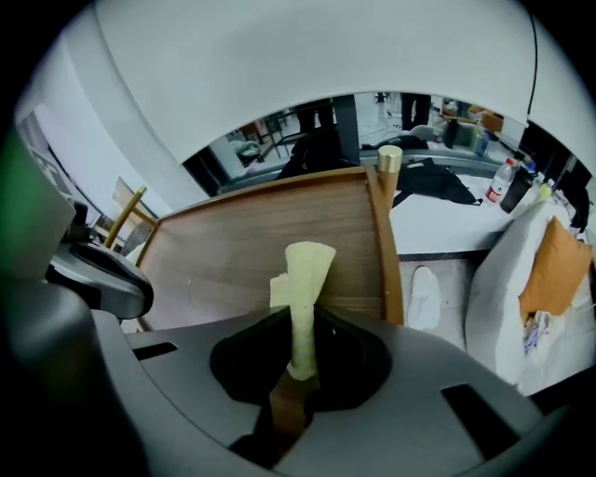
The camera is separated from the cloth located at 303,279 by 4.0 in.
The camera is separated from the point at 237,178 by 37.8 in.
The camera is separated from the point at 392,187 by 5.6 in.
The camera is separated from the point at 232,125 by 16.9 in.
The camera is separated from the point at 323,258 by 4.7 in.
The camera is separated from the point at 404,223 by 21.5 in.
